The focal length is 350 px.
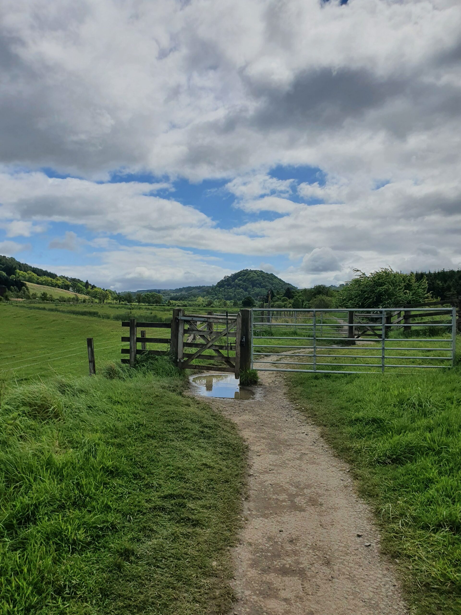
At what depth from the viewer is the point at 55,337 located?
27891 millimetres

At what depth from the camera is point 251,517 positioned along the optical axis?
354 centimetres

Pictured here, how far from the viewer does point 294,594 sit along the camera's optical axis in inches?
104

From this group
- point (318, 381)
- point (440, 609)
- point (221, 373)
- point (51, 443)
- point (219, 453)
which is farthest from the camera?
point (221, 373)

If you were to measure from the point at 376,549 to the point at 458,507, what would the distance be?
3.00 ft

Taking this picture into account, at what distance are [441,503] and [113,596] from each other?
10.1 feet

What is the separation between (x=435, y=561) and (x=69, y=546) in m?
3.01

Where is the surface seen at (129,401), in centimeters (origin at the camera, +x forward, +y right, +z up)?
(600, -175, -162)

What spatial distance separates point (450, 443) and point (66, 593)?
4447 mm

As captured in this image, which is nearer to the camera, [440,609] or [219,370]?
[440,609]

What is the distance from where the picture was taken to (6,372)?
975cm

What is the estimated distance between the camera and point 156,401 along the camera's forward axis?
6.30m

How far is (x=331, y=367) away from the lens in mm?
9641

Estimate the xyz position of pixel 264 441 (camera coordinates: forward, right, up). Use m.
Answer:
(5.49, 0.53, -2.12)

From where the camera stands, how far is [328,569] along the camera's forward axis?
2.90 metres

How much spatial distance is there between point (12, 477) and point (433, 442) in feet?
16.4

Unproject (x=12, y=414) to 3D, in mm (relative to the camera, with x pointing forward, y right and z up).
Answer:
(4660, -2931, -1433)

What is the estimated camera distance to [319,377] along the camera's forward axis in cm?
891

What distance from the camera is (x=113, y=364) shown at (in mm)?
8977

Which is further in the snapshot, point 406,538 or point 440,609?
point 406,538

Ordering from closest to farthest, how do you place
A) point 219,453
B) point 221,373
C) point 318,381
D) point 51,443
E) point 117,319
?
1. point 51,443
2. point 219,453
3. point 318,381
4. point 221,373
5. point 117,319

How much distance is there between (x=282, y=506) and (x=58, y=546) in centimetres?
220

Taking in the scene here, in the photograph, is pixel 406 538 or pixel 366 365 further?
pixel 366 365
